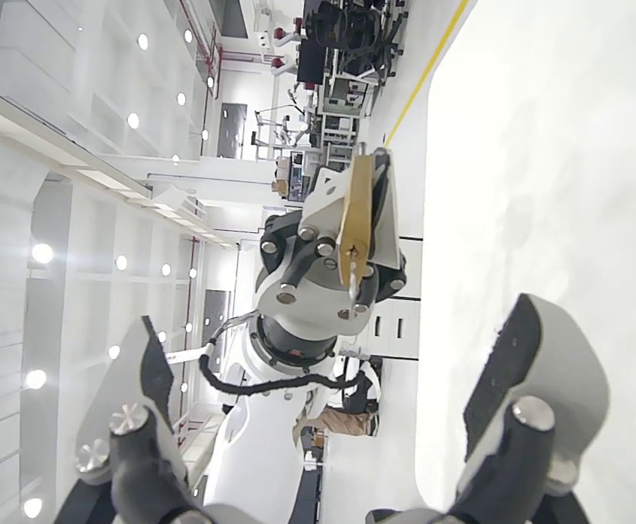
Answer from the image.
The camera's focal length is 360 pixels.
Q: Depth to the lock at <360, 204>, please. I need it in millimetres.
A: 174 mm
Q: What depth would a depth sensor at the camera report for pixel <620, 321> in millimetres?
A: 233 mm
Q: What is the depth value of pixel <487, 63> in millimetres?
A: 451 mm
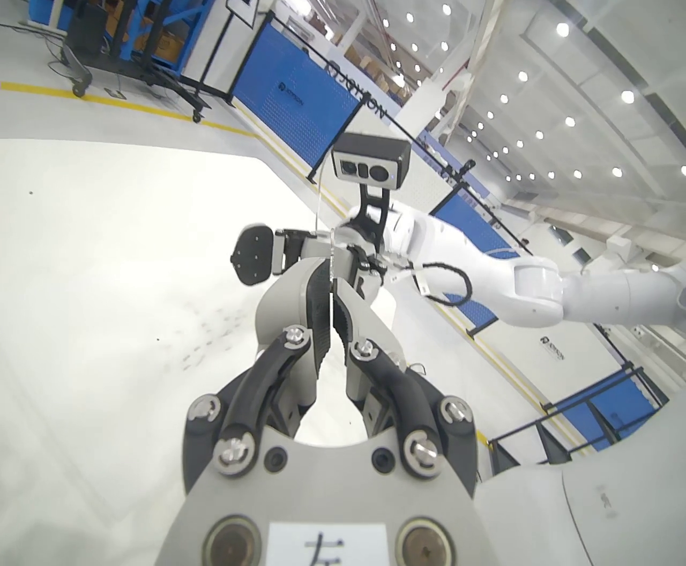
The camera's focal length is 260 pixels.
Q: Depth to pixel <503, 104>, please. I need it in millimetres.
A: 5076 mm
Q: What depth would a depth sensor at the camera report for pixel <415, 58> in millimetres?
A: 5382 mm
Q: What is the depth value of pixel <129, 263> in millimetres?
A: 278 mm
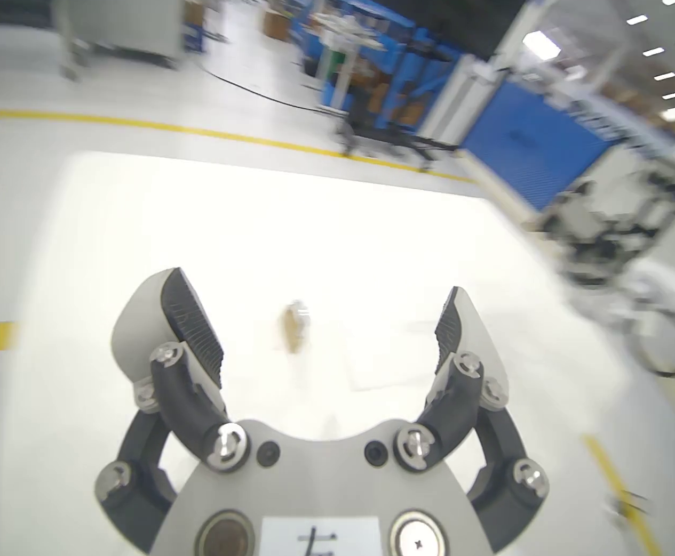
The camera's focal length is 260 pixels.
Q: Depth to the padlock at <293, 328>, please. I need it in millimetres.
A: 271 mm
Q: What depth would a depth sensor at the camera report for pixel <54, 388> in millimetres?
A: 184 mm
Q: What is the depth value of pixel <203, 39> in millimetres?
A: 2516 mm
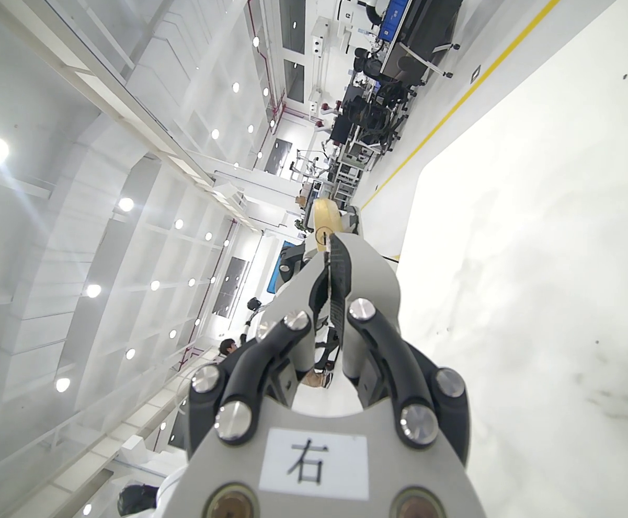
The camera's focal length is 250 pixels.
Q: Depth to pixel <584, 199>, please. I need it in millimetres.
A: 222 mm
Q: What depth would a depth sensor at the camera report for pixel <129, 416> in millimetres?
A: 5933 mm
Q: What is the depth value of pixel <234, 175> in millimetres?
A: 5891 mm
